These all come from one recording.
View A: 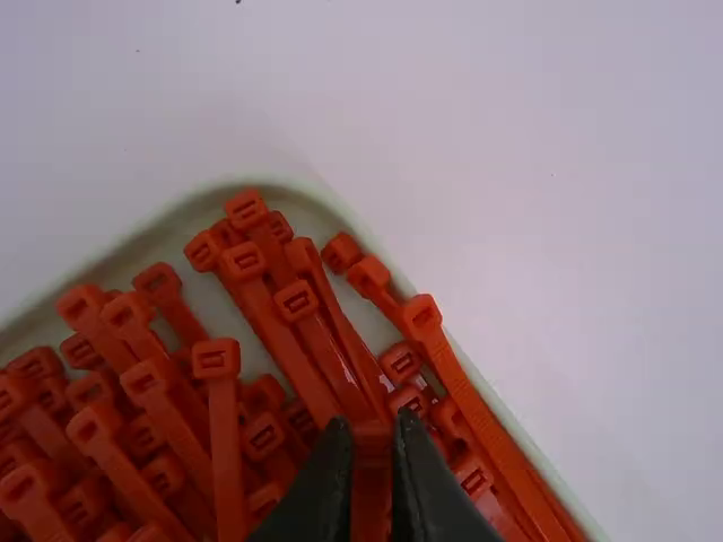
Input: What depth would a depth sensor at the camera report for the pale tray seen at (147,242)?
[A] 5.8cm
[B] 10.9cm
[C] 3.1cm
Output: B
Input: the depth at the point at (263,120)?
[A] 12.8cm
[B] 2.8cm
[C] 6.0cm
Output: A
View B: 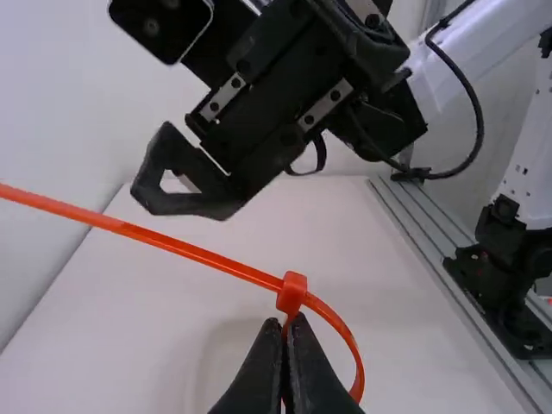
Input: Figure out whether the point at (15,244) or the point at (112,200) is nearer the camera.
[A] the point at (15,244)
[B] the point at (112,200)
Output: A
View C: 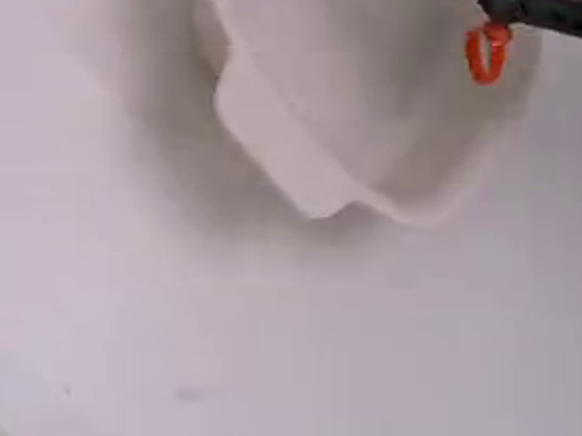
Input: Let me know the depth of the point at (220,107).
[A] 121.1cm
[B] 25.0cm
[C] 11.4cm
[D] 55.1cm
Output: B
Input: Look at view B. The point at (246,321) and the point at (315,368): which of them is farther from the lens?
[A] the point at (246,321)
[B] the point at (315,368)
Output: A
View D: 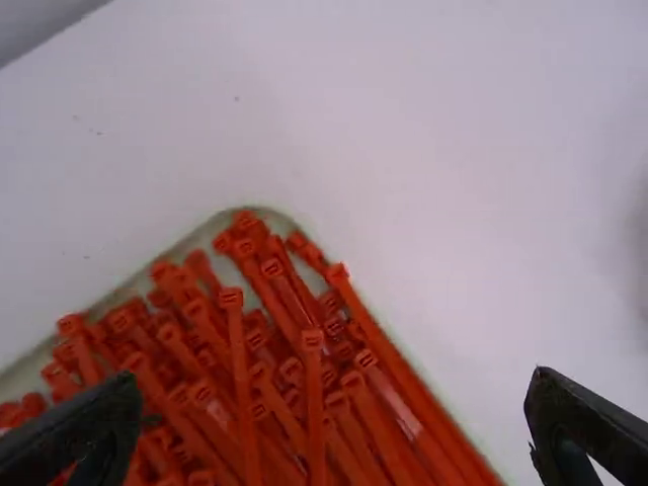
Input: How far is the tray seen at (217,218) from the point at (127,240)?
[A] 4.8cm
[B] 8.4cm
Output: A
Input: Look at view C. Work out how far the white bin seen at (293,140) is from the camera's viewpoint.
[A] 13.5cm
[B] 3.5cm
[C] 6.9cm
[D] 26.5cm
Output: D
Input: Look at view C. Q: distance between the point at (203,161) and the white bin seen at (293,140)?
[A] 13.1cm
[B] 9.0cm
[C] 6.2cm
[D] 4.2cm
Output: D
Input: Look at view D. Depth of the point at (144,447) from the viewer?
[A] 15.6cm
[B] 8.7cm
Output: A
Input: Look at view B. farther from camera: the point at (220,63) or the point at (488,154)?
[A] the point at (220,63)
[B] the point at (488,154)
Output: B
